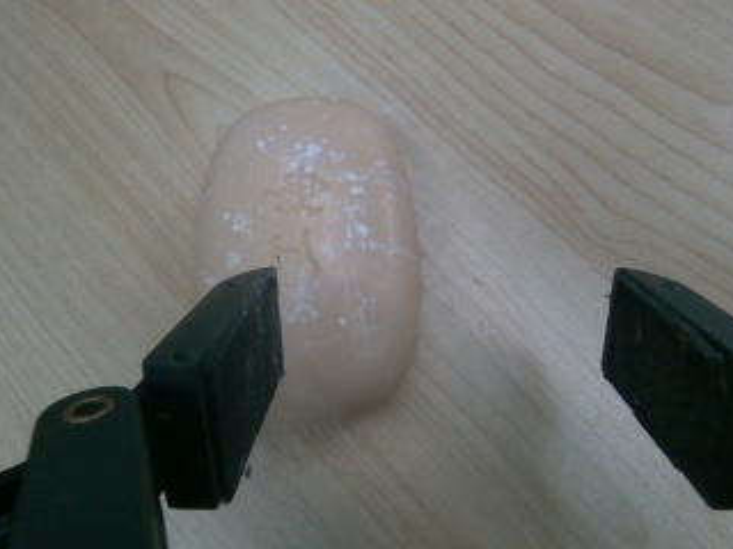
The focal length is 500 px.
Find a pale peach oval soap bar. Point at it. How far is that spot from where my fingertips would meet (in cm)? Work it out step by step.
Where the fingertips would meet: pixel (443, 312), depth ≈ 11.2 cm
Pale peach oval soap bar: pixel (305, 211), depth ≈ 12.2 cm
Ahead = object depth − fingertip depth = 12.2 − 11.2 = 1.0 cm
Right of the fingertips ≈ -3.3 cm
Down from the fingertips ≈ -2.4 cm
Distance = √(ahead² + right² + down²) = √(1.0² + (-3.3)² + (-2.4)²) = 4.2 cm
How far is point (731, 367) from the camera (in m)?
0.067
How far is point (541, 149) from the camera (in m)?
0.156
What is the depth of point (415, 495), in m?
0.126
